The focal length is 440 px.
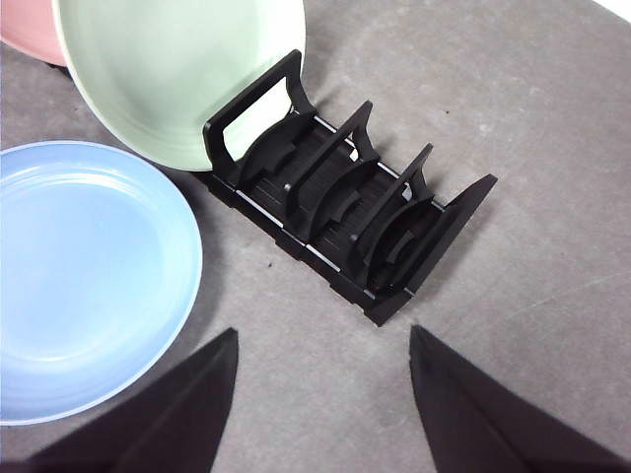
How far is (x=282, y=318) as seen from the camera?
0.335 m

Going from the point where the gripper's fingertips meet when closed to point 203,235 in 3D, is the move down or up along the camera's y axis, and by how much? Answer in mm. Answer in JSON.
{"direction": "up", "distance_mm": 30}

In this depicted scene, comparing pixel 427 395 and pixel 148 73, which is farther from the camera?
pixel 148 73

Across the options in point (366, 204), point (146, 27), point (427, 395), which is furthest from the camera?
point (366, 204)

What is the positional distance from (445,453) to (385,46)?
446mm

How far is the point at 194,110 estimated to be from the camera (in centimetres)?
34.6

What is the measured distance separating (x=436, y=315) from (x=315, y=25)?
32.0 cm

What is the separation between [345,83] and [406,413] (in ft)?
1.001

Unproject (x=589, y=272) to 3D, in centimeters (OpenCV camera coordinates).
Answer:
(23.2, 3.3, 39.1)

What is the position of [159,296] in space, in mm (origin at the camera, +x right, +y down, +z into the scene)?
(-117, 44, 319)

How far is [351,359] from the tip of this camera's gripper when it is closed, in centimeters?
21.7

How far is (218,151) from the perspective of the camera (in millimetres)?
327

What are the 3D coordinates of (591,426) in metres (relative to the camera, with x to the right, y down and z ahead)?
(0.202, 0.144, 0.336)

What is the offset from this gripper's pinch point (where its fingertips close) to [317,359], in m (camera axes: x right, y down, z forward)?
(-0.005, 0.062, 0.204)

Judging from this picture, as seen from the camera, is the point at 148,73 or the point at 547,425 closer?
the point at 547,425

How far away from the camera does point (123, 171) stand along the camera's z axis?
0.340m

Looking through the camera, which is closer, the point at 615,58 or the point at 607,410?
the point at 607,410

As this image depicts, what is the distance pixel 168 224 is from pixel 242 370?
4.72 inches

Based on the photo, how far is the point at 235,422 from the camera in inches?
11.88

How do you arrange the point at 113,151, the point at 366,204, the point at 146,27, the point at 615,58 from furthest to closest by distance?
1. the point at 615,58
2. the point at 366,204
3. the point at 113,151
4. the point at 146,27

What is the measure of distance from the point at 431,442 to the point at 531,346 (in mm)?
290

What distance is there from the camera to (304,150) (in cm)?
39.3

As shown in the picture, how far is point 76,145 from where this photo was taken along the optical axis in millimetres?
331

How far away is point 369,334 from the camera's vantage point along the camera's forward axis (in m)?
0.340

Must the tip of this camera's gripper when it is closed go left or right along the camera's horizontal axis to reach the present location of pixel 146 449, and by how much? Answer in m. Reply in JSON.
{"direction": "left", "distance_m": 0.029}

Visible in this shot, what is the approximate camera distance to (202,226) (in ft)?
1.170

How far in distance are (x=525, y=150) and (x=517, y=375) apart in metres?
0.219
